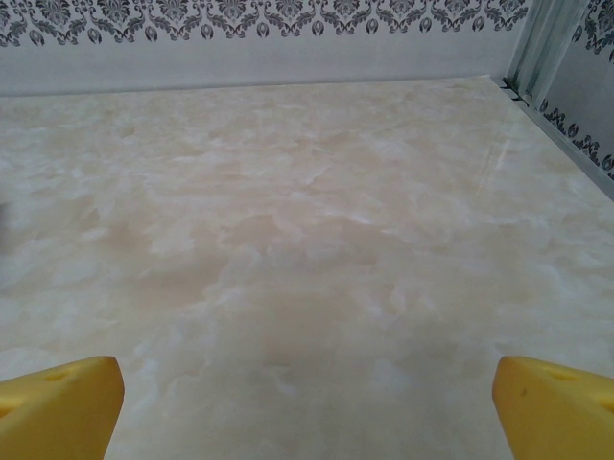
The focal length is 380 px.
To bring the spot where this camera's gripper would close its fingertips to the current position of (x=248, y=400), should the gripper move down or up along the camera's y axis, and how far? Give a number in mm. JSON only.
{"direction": "down", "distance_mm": 40}

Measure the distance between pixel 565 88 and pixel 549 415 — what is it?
0.452 metres

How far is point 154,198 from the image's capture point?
0.271 metres

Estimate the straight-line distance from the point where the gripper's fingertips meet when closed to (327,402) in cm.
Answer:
8.7

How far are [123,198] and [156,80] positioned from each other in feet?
0.712

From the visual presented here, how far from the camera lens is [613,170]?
355mm

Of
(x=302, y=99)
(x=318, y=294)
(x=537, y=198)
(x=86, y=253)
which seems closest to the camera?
(x=318, y=294)

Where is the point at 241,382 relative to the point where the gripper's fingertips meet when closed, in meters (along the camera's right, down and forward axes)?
(-0.032, 0.035, 0.083)

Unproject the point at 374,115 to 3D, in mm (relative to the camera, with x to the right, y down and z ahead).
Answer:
(64, -112, 355)

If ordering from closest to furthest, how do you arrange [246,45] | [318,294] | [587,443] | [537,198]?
[587,443] < [318,294] < [537,198] < [246,45]

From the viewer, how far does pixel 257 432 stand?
16.1 centimetres

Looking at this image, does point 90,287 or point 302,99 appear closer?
point 90,287

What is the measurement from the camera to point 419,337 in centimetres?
19.3

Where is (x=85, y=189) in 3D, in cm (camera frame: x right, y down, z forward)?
(-16.5, -3.4, 28.0)

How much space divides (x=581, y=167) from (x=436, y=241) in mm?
170

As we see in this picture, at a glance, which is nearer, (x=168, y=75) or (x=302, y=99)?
(x=302, y=99)

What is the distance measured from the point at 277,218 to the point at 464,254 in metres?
0.122

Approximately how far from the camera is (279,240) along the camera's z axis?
24.2 cm

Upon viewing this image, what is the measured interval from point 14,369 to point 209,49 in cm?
35.9

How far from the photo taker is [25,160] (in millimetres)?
308

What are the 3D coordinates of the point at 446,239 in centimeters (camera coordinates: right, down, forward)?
(8.9, 0.3, 24.1)

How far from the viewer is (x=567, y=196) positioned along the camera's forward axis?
0.884 ft

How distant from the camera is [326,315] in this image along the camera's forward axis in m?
0.202

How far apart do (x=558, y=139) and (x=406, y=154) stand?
173mm

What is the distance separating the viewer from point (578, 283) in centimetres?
21.6

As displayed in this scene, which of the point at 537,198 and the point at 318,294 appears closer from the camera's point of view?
the point at 318,294

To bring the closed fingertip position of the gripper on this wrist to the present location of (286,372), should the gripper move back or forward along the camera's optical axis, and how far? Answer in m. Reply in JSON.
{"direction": "forward", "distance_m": 0.087}
